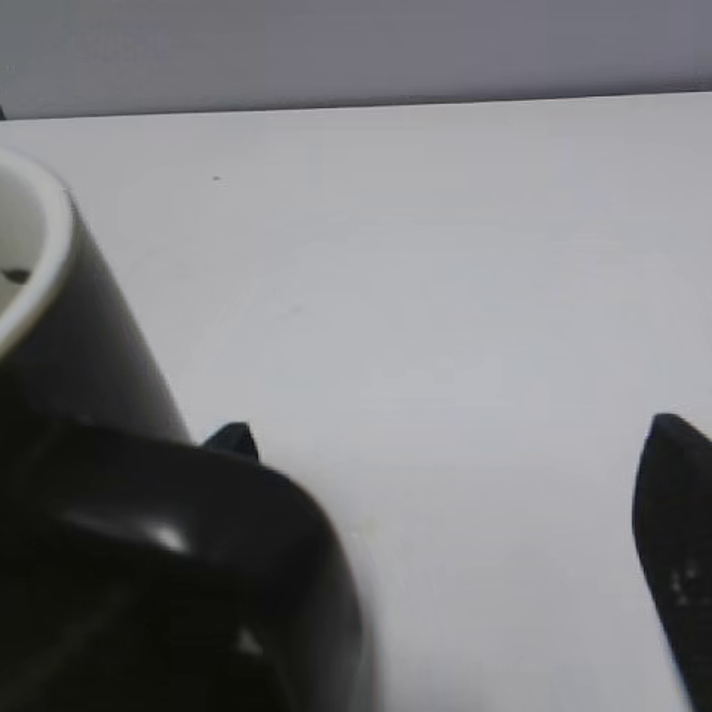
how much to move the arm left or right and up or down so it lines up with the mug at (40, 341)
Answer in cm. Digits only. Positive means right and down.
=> [-4.2, -4.1]
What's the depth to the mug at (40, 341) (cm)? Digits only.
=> 7.5
